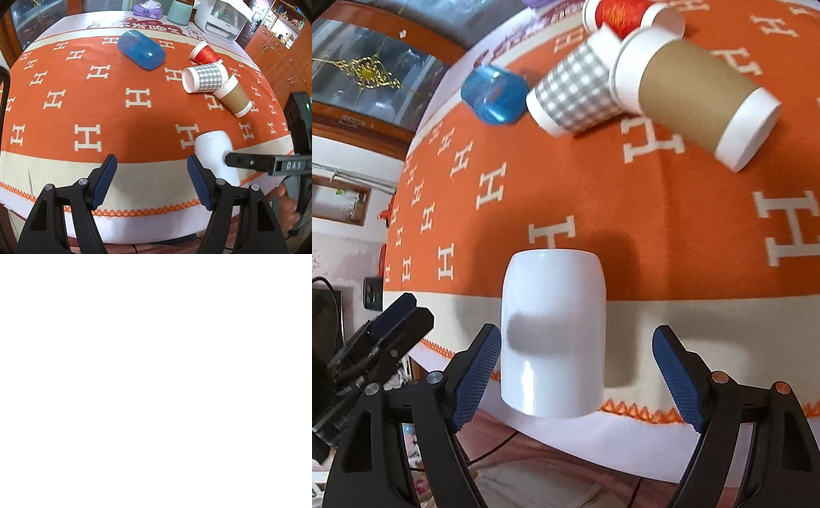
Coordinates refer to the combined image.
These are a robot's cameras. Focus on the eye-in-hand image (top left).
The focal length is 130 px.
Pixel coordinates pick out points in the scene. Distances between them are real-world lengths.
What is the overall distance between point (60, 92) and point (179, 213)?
31.4 centimetres

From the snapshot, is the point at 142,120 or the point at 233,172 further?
the point at 142,120

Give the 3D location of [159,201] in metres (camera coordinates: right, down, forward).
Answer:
(0.006, 0.111, 0.168)

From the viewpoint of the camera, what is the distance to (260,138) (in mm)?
270

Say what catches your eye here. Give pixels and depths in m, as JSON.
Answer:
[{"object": "blue plastic cup", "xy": [141, 49], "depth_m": 0.234}]

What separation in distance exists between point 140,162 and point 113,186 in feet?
0.19

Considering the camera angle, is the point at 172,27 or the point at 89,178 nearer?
the point at 89,178

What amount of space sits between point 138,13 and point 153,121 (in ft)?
1.93

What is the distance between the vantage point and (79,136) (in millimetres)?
181

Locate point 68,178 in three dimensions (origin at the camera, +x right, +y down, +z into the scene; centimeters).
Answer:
(-13.3, 8.0, 15.0)

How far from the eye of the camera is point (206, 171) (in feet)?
0.29

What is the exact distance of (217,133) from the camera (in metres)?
0.18

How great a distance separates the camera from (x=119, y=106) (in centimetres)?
22.0

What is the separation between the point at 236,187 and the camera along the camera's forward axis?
7.2cm

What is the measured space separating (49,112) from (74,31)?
37.7cm

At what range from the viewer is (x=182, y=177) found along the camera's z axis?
7.52 inches

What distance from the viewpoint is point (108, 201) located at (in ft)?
0.50

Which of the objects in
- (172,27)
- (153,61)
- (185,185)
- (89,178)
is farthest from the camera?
(172,27)
